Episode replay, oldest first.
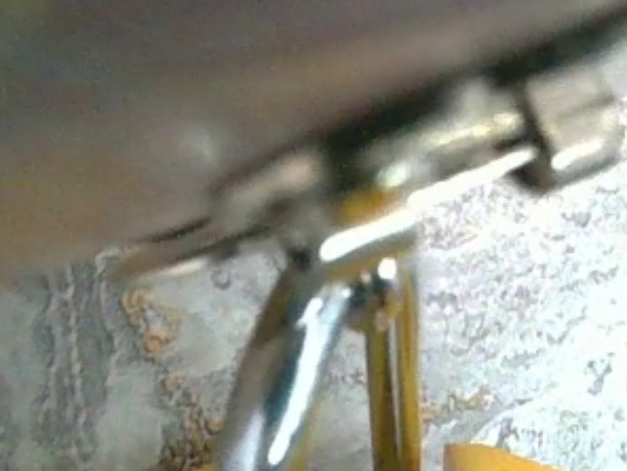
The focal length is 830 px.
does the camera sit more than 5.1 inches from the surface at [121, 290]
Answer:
No.
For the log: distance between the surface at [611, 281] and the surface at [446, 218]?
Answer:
1.2 inches.
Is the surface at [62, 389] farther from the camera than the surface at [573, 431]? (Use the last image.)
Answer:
No.
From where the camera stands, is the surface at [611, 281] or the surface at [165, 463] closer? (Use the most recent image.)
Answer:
The surface at [165, 463].
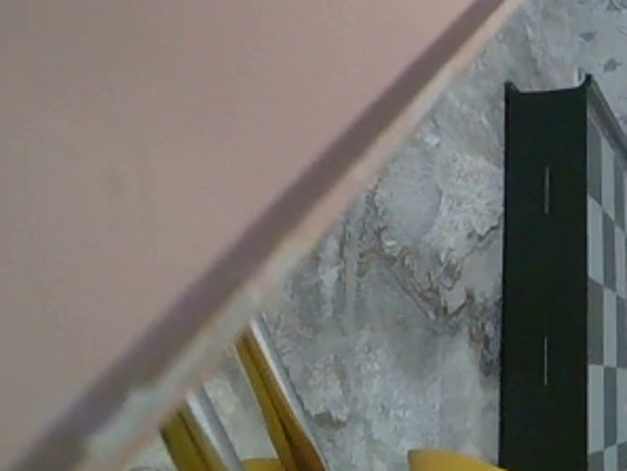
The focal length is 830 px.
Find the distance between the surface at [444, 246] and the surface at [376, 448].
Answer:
3.7 inches.
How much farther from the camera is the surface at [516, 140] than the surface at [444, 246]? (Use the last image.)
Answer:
3.1 inches.
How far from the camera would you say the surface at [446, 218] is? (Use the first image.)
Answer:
4.5 inches.
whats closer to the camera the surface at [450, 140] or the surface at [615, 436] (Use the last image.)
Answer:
The surface at [450, 140].
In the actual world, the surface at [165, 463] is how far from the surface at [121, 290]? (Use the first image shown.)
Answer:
0.8 inches.
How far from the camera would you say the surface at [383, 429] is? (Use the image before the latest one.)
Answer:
3.4 inches.
